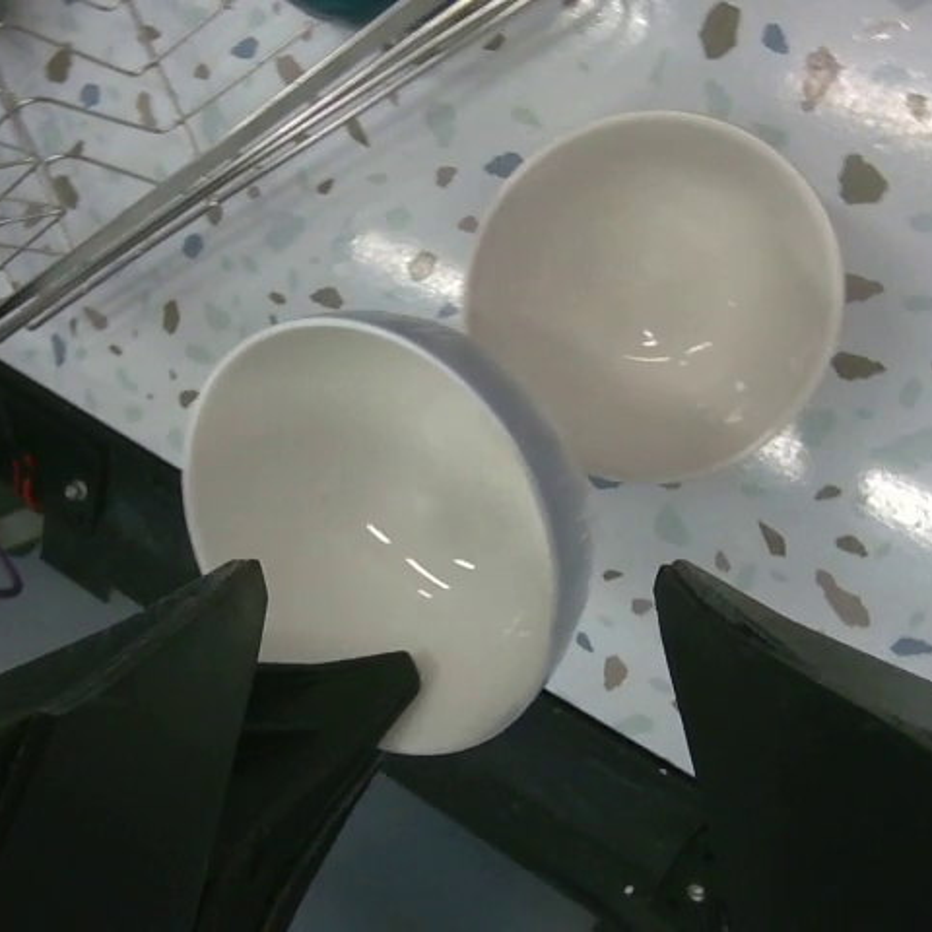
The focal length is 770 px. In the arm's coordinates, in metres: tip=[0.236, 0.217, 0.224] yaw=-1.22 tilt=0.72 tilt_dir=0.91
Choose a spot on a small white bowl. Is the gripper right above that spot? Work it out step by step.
Small white bowl: at (657, 282)
Where the gripper would land: (633, 421)
Gap right in the image ≈ -0.001 m
Gap up in the image ≈ 0.048 m
Image right, in the arm's axes = (cos(yaw), sin(yaw)) = (cos(-1.22), sin(-1.22)) = (0.344, -0.939)
Image up, in the arm's axes = (-sin(yaw), cos(yaw)) = (0.939, 0.344)
Move = gap right × image right + gap up × image up = -0.001 × (0.344, -0.939) + 0.048 × (0.939, 0.344) = (0.045, 0.017) m
New position = tip + move = (0.236, 0.217) + (0.045, 0.017) = (0.281, 0.234) m
Length of the move = √(0.045² + 0.017²) = 0.048 m
Lined up (within 0.02 m)? 0.048 ≥ 0.02, so no
